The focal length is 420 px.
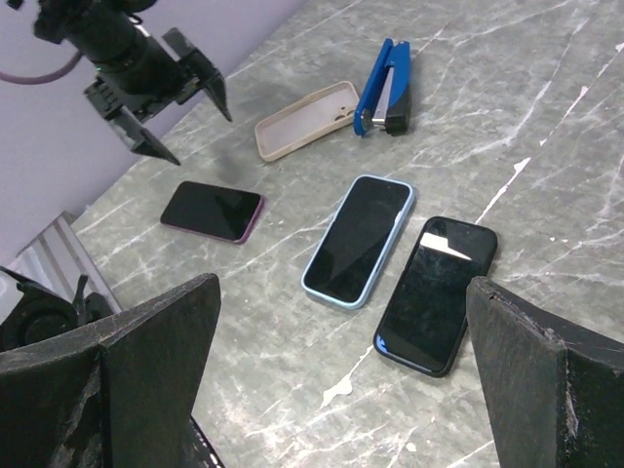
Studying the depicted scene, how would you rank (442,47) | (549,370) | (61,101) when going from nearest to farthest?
(549,370)
(442,47)
(61,101)

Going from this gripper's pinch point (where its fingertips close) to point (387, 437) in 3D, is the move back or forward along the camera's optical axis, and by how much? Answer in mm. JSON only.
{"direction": "forward", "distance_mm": 208}

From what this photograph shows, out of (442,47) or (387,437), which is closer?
(387,437)

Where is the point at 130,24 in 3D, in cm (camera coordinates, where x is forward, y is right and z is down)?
(42.3, -17.3, -20.1)

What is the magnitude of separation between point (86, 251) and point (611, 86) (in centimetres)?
71.1

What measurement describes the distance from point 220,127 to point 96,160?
0.204 metres

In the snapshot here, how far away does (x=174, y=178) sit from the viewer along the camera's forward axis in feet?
2.123

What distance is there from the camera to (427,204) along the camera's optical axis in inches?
17.72

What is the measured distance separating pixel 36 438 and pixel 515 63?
0.567m

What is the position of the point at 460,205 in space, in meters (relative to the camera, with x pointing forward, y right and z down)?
(0.432, 0.157, -0.030)

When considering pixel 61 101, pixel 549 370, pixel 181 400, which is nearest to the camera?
pixel 549 370

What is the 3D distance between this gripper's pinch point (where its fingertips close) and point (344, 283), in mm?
286

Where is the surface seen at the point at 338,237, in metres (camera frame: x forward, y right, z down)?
(0.461, 0.030, 0.004)

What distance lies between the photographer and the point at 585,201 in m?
0.379

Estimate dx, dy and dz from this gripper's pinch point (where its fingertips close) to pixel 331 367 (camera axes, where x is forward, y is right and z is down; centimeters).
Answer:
(26.0, 0.8, 11.0)

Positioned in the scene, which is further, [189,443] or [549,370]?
[189,443]

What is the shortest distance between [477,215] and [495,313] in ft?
1.087

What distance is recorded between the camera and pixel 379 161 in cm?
50.5

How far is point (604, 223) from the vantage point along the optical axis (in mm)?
362

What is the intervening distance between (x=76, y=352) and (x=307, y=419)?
1.136ft

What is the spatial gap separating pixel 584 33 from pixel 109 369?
59.5 cm

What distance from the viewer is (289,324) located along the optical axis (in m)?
0.450

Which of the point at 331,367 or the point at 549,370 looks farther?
the point at 331,367

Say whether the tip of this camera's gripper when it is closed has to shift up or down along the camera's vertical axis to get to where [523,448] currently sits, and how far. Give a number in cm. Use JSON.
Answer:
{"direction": "down", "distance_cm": 3.3}

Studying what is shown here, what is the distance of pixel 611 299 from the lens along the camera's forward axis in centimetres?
33.1

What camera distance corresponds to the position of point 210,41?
703mm

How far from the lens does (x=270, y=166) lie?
0.577m
